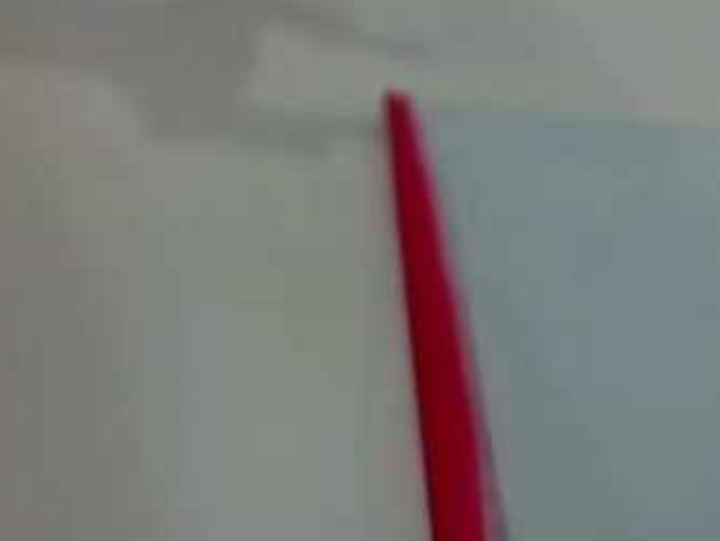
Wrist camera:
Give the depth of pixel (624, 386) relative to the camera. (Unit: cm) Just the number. 31.3
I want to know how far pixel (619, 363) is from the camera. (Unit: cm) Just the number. 31.9
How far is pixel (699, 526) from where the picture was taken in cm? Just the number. 28.7
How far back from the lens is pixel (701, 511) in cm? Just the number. 29.0
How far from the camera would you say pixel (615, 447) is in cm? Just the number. 29.8
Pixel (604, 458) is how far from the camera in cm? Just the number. 29.5
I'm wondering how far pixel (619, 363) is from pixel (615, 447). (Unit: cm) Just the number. 2.8
